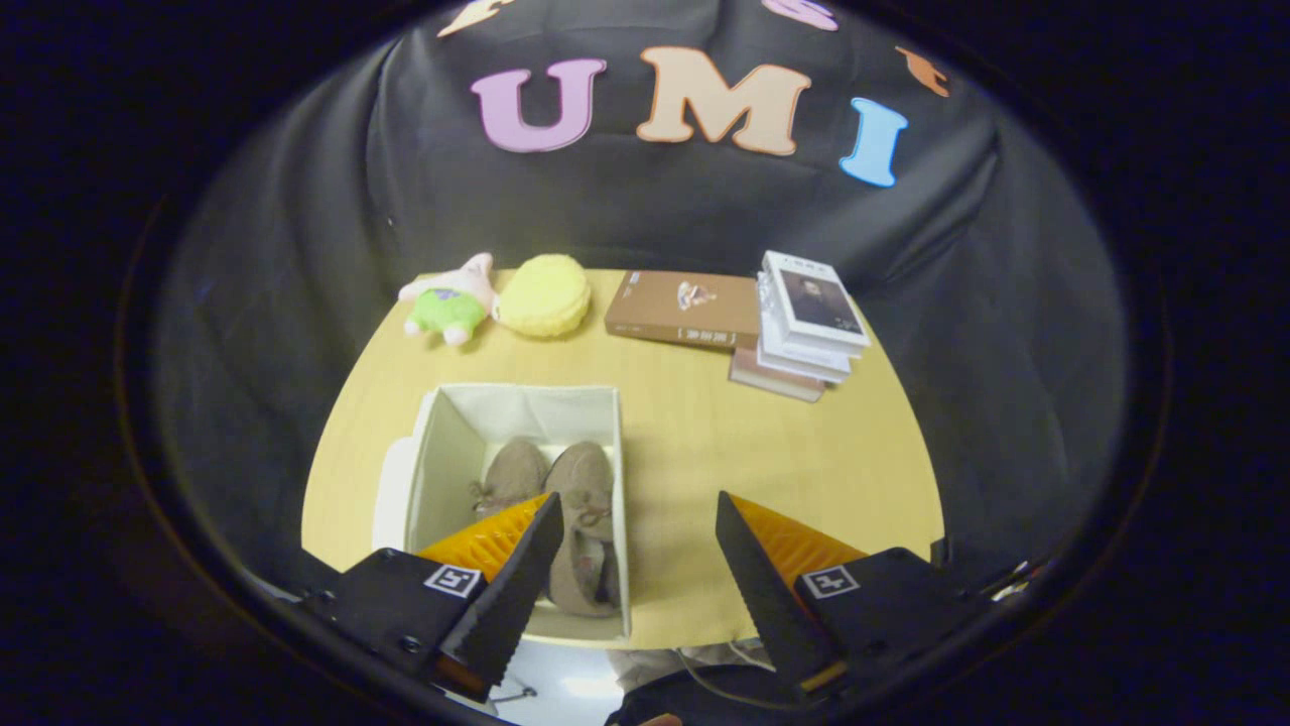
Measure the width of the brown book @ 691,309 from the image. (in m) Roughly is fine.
around 0.26 m
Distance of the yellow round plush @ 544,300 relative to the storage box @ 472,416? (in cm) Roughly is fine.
around 26 cm
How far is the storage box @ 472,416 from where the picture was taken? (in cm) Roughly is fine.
around 36 cm
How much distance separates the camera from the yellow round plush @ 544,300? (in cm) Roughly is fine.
around 51 cm
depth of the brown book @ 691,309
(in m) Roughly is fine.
around 0.56 m
